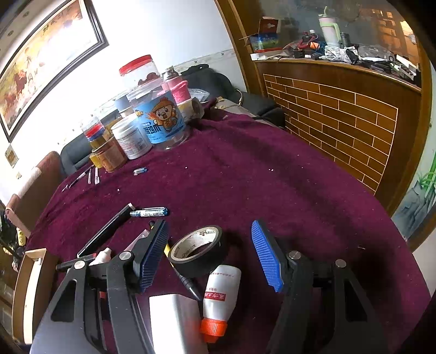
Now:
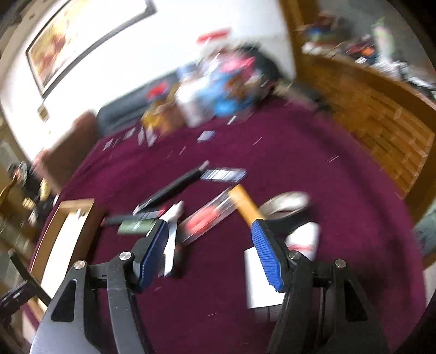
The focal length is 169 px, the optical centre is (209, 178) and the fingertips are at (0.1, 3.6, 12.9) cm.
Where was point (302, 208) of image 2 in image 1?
[210, 248]
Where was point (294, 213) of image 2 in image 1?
[201, 254]
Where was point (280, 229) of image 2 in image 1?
[191, 274]
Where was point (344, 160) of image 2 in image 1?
[283, 169]
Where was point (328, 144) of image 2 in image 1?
[264, 153]
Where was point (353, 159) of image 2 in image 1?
[295, 165]
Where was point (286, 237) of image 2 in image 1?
[202, 281]
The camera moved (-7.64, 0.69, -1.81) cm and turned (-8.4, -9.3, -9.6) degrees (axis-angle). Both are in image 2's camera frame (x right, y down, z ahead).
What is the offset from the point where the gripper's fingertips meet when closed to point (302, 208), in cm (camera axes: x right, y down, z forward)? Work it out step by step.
In image 1: (210, 248)
Lens distortion: too large to triangulate
Depth by eye ≈ 15.3 cm
Right of the camera ≈ 9.7 cm
Down from the camera ≈ 3.1 cm
From the fingertips = (right, down, depth) - fingertips = (9.7, 3.1, 15.3) - (0.1, 3.6, 12.9) = (9.6, -0.5, 2.4) cm
Between the fingers? no
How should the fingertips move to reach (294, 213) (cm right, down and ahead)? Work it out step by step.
In image 1: (201, 254)
Lens distortion: too large to triangulate
Depth by eye ≈ 15.0 cm
Right of the camera ≈ 8.5 cm
Down from the camera ≈ 3.5 cm
From the fingertips = (right, down, depth) - fingertips = (8.5, 3.5, 15.0) - (0.1, 3.6, 12.9) = (8.4, -0.1, 2.1) cm
Between the fingers? no
